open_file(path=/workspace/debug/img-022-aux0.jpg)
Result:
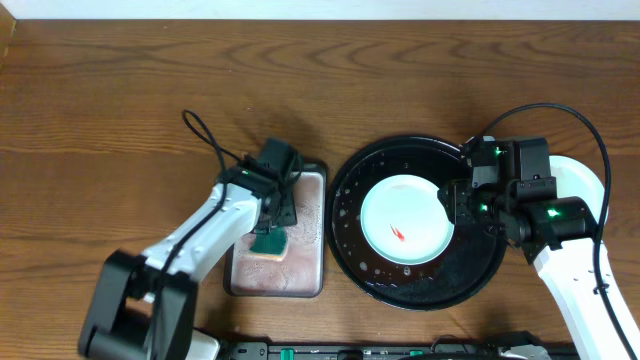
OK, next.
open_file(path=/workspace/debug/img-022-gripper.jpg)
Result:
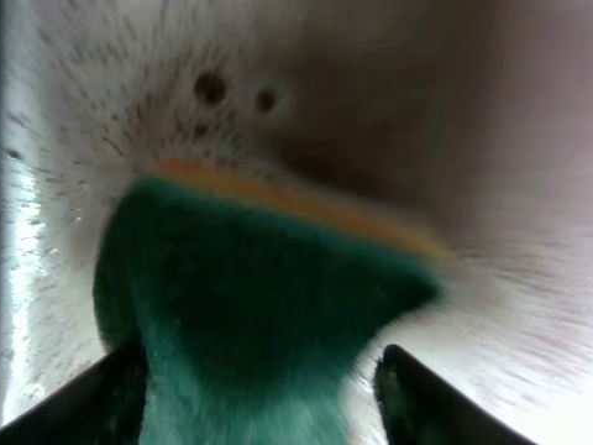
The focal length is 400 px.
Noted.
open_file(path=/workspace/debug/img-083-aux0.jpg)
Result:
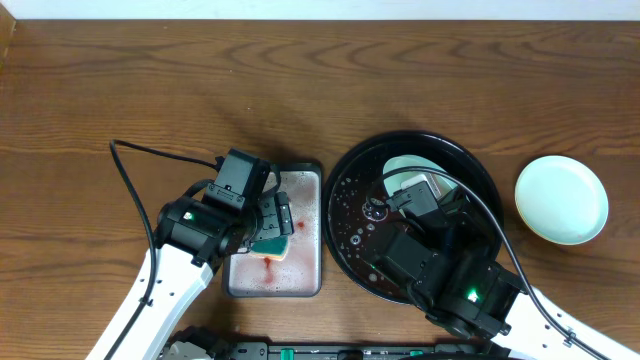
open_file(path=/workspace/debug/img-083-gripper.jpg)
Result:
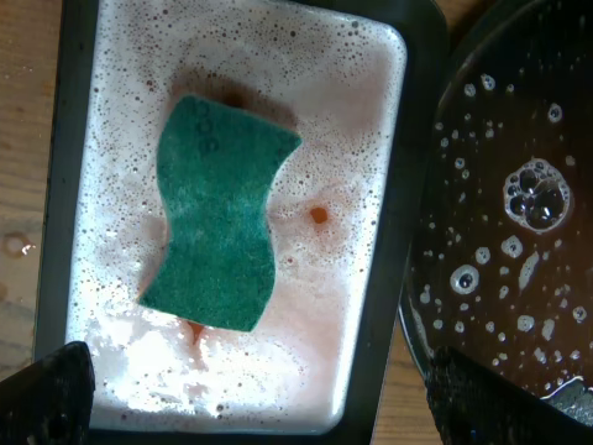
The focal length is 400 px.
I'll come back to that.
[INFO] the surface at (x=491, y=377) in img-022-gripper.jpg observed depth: 12.2 centimeters
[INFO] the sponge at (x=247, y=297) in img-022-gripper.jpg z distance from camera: 8.8 centimeters
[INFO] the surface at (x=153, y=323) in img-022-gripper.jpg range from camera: 8.7 centimeters
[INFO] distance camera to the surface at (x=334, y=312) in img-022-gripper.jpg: 9.3 centimeters
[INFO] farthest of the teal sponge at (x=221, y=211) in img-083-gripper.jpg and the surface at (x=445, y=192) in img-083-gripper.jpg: the surface at (x=445, y=192) in img-083-gripper.jpg
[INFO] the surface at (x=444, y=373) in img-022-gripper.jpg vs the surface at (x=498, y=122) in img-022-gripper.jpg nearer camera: the surface at (x=498, y=122) in img-022-gripper.jpg
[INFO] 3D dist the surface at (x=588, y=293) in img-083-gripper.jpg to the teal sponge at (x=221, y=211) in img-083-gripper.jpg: 27.3 centimeters
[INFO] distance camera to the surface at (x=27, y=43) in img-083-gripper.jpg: 19.8 centimeters
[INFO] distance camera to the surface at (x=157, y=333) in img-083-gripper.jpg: 22.9 centimeters
